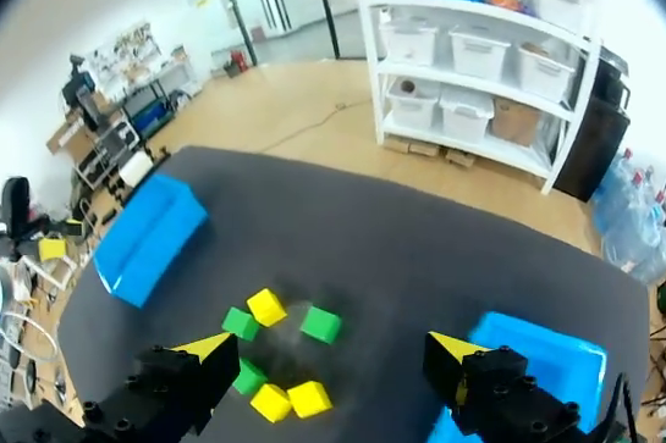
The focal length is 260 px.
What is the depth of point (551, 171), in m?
1.049
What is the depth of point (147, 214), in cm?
43.4
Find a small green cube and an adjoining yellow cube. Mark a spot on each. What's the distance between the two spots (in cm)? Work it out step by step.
Small green cube: at (252, 377), depth ~ 24.1 cm
Adjoining yellow cube: at (265, 306), depth ~ 28.6 cm
Offset across the image ~ 7.2 cm
Depth offset = 28.6 - 24.1 = 4.5 cm
Total distance = sqrt(offset across the image**2 + depth offset**2) = sqrt(7.2**2 + 4.5**2) = 8.5 cm
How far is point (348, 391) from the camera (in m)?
0.246
